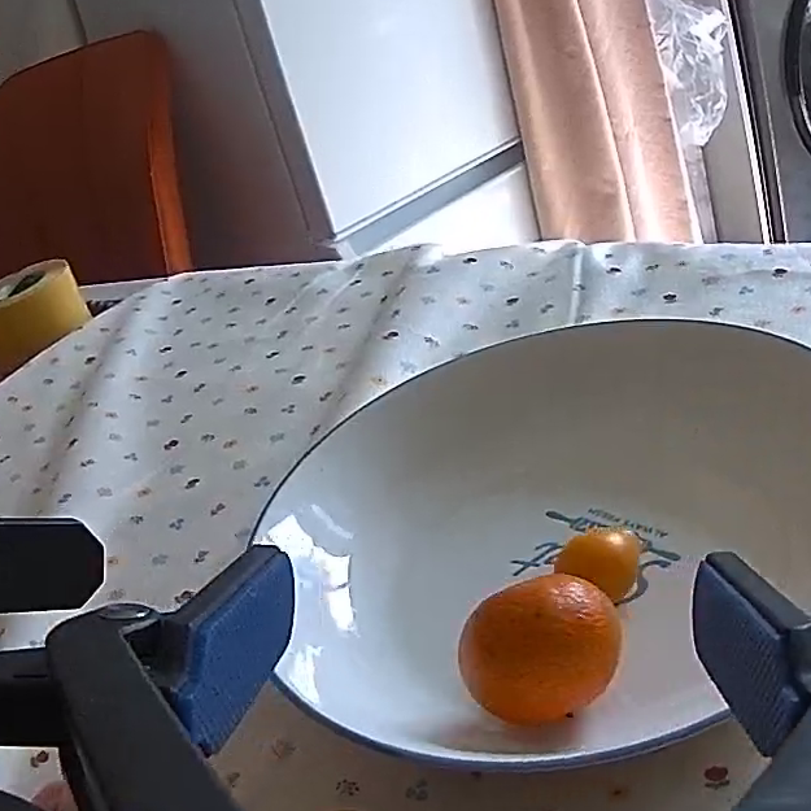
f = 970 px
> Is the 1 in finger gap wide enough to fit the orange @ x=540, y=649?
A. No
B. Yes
A. No
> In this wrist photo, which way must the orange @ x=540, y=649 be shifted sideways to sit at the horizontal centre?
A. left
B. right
A. left
